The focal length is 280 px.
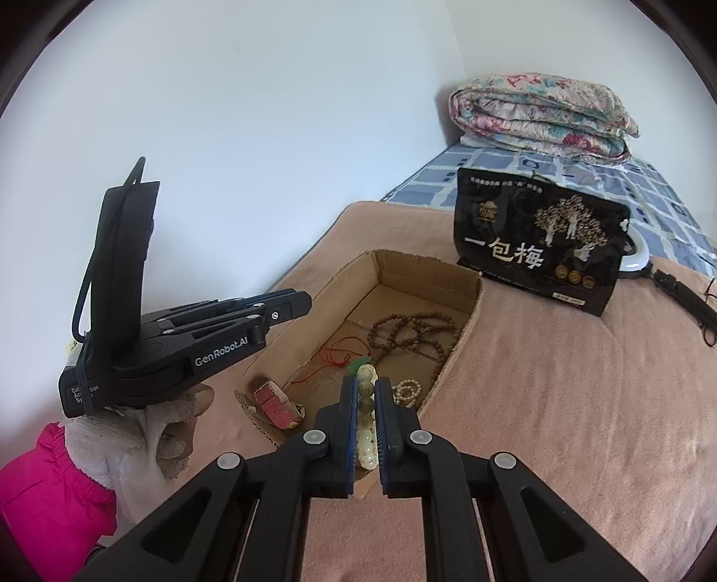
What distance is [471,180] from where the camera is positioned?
30.9cm

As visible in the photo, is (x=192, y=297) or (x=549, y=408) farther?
(x=192, y=297)

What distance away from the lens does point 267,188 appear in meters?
0.43

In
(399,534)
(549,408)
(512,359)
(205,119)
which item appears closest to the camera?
(399,534)

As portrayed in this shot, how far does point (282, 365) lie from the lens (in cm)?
30.9

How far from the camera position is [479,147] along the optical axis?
33.47 inches

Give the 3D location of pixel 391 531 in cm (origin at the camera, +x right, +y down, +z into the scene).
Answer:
(2.7, 19.4, 18.5)

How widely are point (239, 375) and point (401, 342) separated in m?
0.23

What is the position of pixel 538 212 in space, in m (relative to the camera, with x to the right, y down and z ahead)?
(0.216, -0.119, 0.268)

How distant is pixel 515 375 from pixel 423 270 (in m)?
0.17

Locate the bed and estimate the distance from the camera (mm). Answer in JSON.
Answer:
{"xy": [560, 403], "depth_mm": 215}

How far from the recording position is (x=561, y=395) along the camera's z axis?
221 mm

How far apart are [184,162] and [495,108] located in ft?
3.21

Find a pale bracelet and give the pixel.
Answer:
[365,403]

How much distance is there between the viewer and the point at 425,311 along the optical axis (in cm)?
34.5

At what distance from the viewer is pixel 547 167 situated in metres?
0.63

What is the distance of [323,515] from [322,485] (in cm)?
20.9

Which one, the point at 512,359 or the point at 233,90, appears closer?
the point at 512,359

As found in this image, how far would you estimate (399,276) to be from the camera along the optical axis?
0.37 metres
